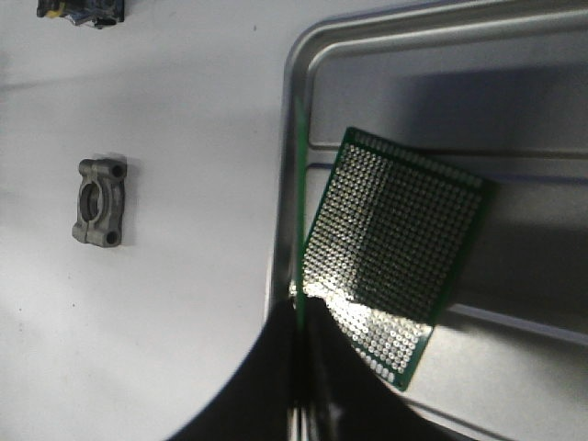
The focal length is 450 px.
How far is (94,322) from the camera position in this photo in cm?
29.9

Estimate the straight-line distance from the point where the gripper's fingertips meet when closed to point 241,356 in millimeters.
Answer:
107

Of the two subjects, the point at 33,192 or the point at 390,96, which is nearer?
the point at 390,96

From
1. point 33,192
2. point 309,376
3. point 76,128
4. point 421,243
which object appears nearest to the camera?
point 309,376

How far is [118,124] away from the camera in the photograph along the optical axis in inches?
11.07

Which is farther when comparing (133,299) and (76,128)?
(76,128)

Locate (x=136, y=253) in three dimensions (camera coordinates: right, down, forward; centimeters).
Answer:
(-9.1, 2.5, 26.8)

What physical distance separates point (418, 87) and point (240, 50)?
3.76 inches

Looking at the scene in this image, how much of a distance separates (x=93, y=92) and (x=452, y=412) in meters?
0.277

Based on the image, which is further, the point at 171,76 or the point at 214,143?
the point at 171,76

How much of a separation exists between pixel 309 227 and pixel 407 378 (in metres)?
0.067

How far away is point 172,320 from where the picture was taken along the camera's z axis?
0.246m

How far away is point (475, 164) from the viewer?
5.74 inches

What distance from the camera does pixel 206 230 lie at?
230 mm

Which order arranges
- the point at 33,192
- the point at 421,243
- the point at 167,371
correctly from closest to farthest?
1. the point at 421,243
2. the point at 167,371
3. the point at 33,192

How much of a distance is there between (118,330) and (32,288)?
0.410ft

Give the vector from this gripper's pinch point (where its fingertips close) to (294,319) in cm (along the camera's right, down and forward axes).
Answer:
(-0.2, -0.8, -1.6)

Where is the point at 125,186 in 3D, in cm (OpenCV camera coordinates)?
(-10.1, -1.4, 27.6)

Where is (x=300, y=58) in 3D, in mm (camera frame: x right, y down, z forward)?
(4, -61, 182)

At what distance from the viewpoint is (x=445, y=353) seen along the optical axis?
151 millimetres

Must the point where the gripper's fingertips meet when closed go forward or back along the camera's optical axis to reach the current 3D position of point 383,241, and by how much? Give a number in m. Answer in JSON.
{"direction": "forward", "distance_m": 0.047}

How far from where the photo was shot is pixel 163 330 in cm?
25.2

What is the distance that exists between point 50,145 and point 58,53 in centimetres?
6.7

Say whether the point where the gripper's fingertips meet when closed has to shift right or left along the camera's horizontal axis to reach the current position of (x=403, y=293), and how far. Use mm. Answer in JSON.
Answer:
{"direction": "right", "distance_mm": 36}

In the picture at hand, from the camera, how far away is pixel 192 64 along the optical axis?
23.8 centimetres

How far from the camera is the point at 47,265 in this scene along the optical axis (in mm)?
342

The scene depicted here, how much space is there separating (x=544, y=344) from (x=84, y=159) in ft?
0.875
